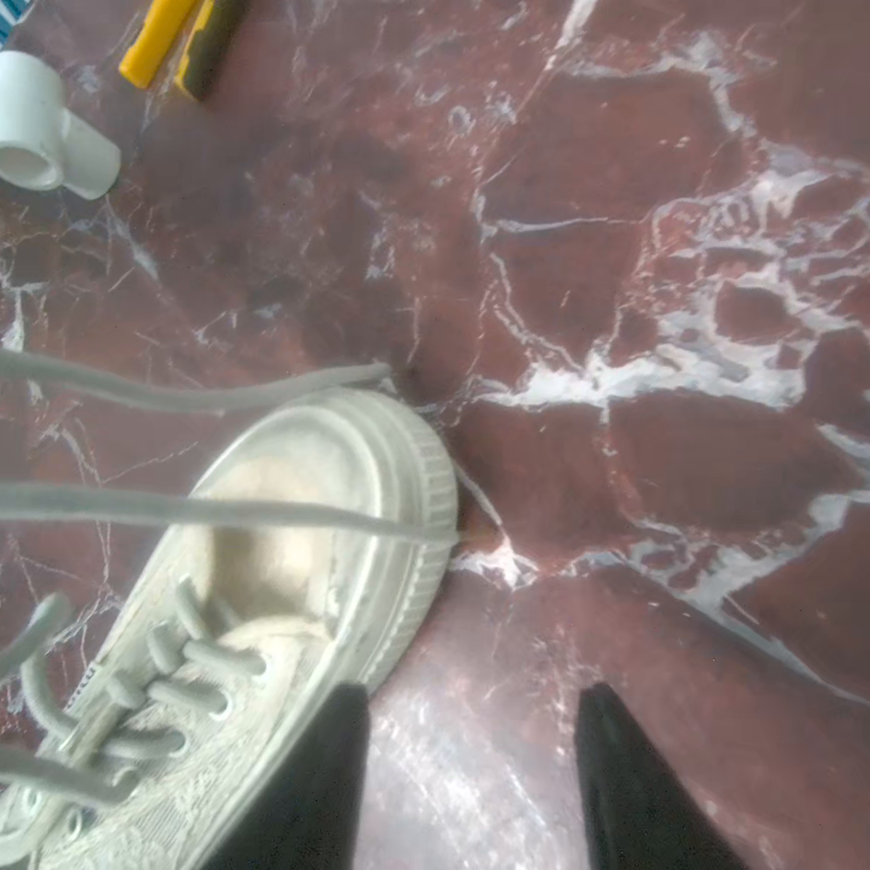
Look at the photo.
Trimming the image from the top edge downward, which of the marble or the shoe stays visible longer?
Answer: The shoe
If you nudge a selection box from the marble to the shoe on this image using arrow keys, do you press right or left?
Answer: Left
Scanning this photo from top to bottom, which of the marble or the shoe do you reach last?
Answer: The shoe
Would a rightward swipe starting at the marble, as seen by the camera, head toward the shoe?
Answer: No
